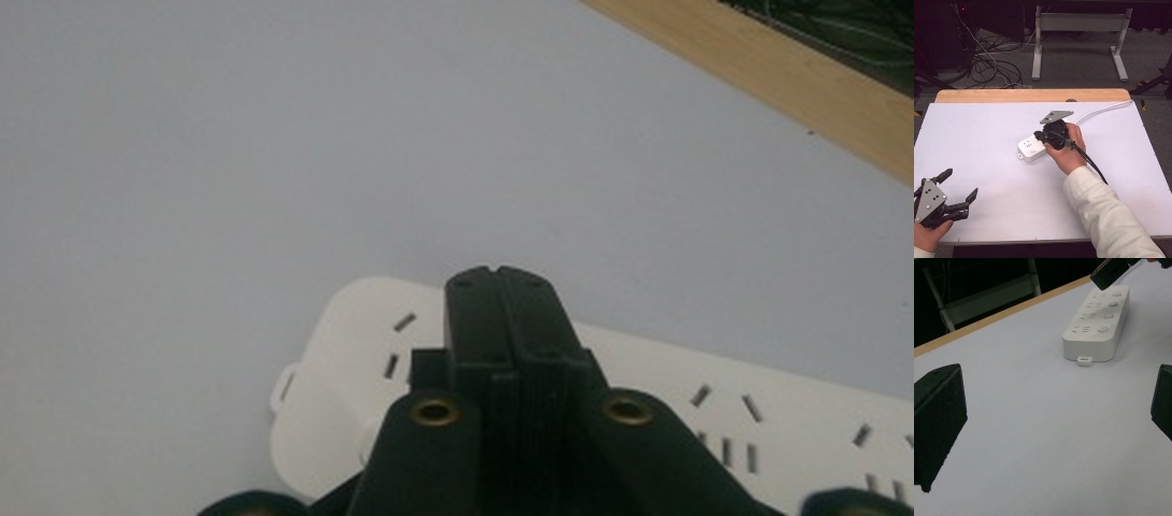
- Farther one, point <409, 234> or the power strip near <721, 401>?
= point <409, 234>
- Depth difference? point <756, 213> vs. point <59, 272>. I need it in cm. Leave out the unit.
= 4.0
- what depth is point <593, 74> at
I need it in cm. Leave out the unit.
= 29.7
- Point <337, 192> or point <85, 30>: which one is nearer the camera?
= point <337, 192>
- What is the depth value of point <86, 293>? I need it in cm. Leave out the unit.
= 20.2
